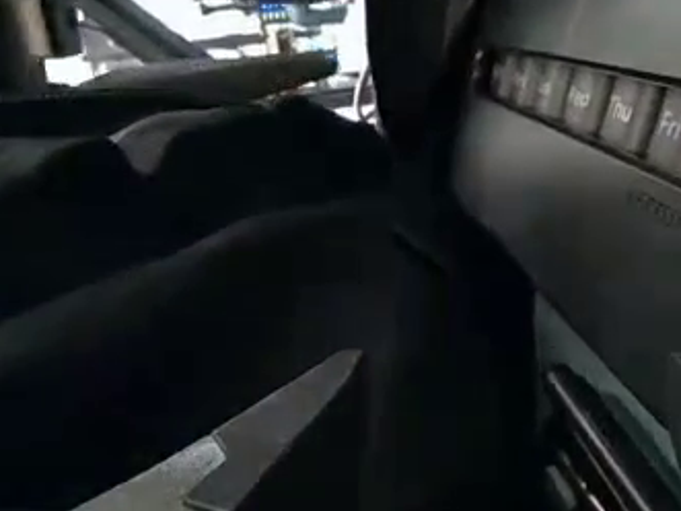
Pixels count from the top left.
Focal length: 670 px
the spot at pixel (344,474) distance to camera (m) ... 0.09
less depth (the spot at pixel (68,378) vs the spot at pixel (665,273)) ... spot at pixel (665,273)
viewer distance to the spot at pixel (669,188) (m) ... 0.12
camera depth of the spot at pixel (241,392) (m) ... 0.15
the spot at pixel (614,229) camera range (m) ... 0.14
estimated depth of the spot at pixel (54,433) (m) ... 0.14
spatial distance the spot at pixel (344,474) to the spot at pixel (614,229) (m) ... 0.08
